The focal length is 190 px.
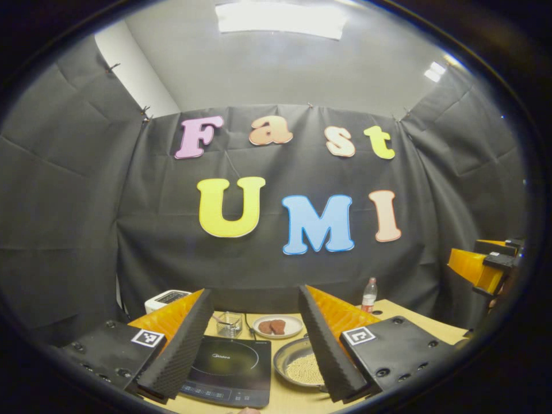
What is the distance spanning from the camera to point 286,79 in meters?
2.108

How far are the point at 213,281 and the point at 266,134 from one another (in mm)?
1016

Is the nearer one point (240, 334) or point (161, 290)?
point (240, 334)

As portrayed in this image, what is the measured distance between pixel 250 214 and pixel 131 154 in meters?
0.983

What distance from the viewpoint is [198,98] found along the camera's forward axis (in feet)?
7.843

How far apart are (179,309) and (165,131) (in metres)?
1.387

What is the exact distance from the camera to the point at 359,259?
34.95 inches

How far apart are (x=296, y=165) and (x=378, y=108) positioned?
2488mm

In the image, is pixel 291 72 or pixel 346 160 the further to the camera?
pixel 291 72

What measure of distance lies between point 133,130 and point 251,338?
164.2cm

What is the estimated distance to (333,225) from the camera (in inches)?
36.82

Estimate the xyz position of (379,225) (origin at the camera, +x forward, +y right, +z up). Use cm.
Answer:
(93.6, 59.7, -11.3)

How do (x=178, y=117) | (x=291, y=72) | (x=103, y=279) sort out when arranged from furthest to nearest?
(x=291, y=72)
(x=178, y=117)
(x=103, y=279)

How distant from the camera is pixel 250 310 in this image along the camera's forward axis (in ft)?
2.650

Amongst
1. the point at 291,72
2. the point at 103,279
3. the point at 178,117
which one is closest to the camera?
the point at 103,279

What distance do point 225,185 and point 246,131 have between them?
456mm

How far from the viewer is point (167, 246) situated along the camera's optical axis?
0.839 meters

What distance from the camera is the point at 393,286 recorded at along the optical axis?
0.854 meters

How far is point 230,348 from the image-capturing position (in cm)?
40.0

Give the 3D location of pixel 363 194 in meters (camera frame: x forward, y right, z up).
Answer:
(0.992, 0.516, 0.082)

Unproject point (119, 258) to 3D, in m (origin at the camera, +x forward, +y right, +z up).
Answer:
(0.755, -0.914, -0.351)

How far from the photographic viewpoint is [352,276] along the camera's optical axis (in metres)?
0.864

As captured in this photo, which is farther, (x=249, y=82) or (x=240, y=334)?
(x=249, y=82)
